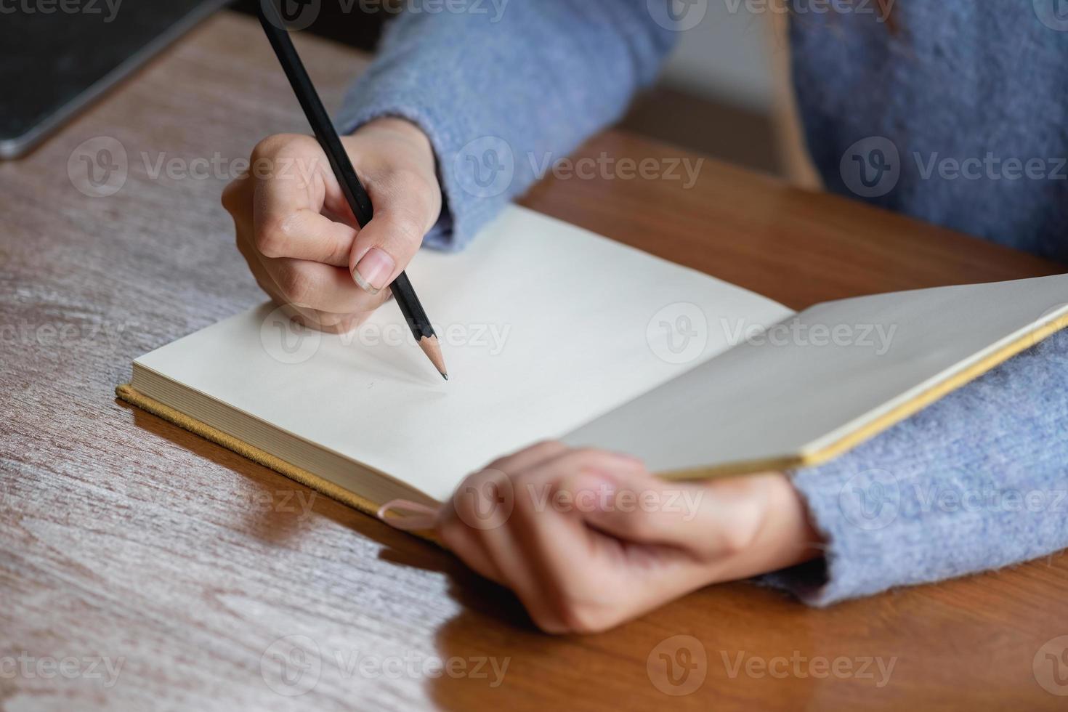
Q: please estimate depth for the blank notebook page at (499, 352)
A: About 532 millimetres
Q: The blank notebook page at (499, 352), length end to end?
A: About 225 millimetres
